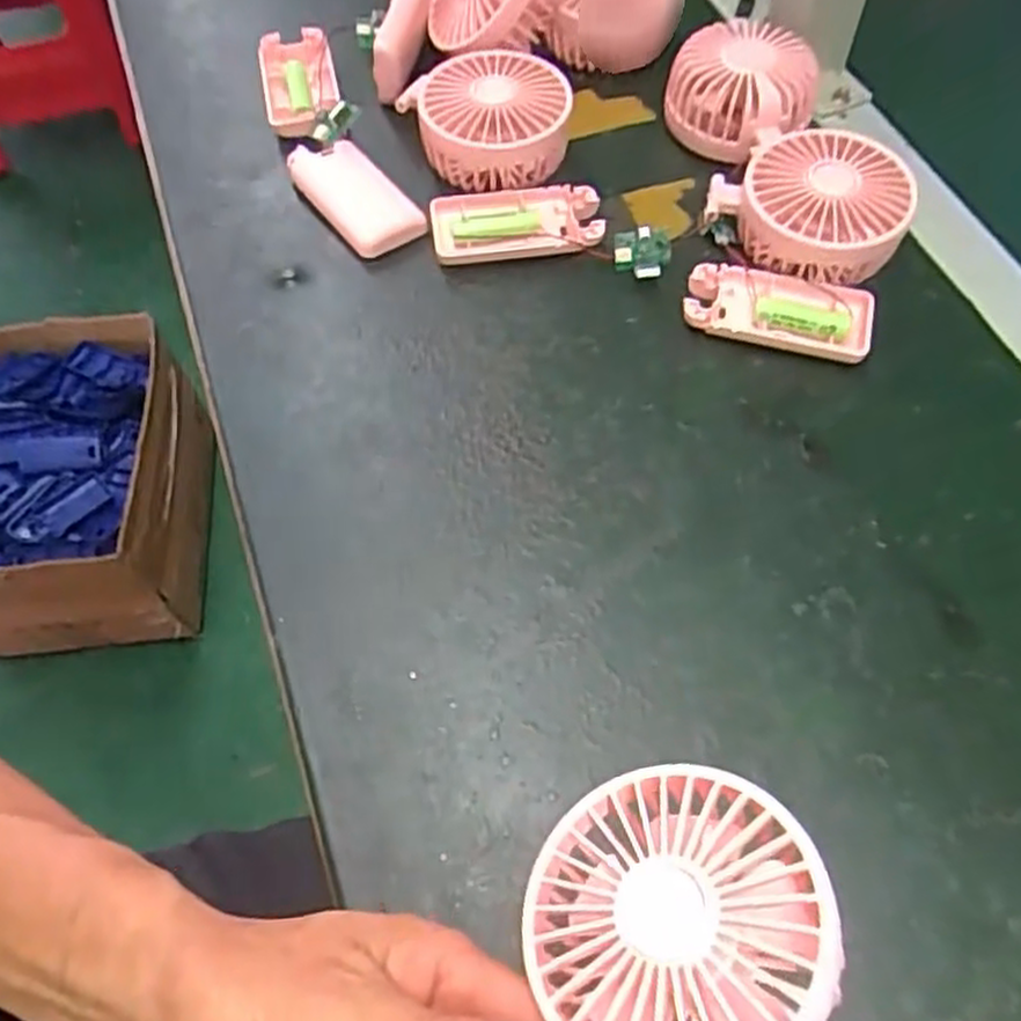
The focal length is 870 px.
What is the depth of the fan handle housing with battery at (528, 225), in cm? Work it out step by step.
Edge pixels: (433, 237), (605, 220)
Actual span ~ 9.7 cm
Apparent span = sqrt((605 - 433)**2 + (237 - 220)**2) = 173 px
Distance = focal length * actual span / apparent span = 870 * 9.7 / 173 = 48.8 cm
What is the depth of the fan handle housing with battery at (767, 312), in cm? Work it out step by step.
Edge pixels: (683, 296), (872, 332)
Actual span ~ 10.2 cm
Apparent span = sqrt((872 - 683)**2 + (332 - 296)**2) = 192 px
Distance = focal length * actual span / apparent span = 870 * 10.2 / 192 = 46.2 cm
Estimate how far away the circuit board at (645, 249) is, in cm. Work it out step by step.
Edge pixels: (613, 253), (671, 253)
Actual span ~ 3.2 cm
Apparent span = 671 - 613 = 58 px
Distance = focal length * actual span / apparent span = 870 * 3.2 / 58 = 48.0 cm
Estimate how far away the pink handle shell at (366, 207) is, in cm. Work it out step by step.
Edge pixels: (300, 145), (396, 249)
Actual span ~ 8.1 cm
Apparent span = sqrt((396 - 300)**2 + (249 - 145)**2) = 142 px
Distance = focal length * actual span / apparent span = 870 * 8.1 / 142 = 49.6 cm
